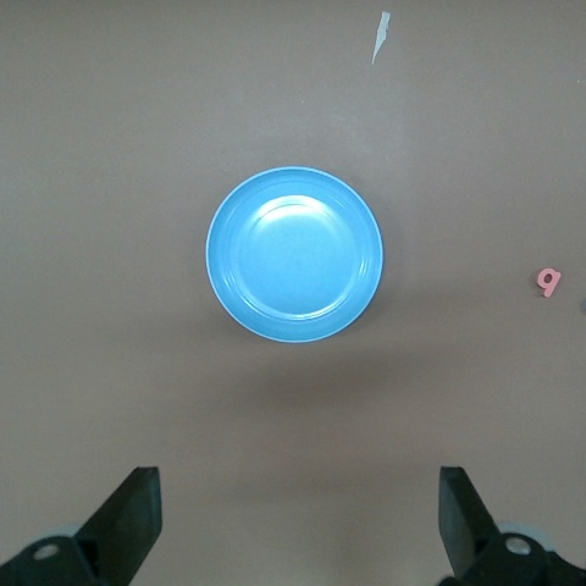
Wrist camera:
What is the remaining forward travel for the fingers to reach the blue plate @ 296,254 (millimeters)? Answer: about 391 millimeters
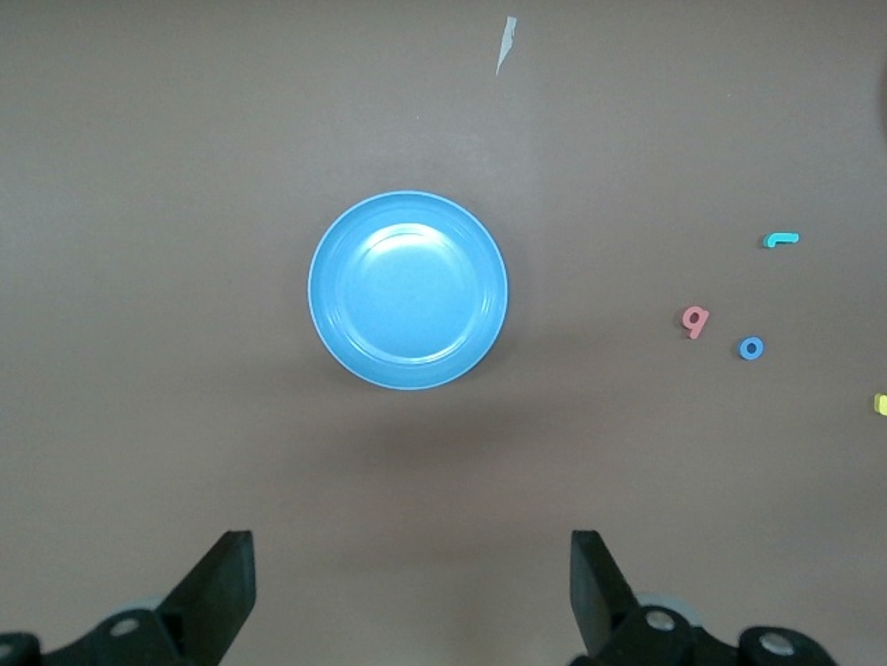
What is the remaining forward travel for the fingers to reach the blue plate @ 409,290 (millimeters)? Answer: about 394 millimeters
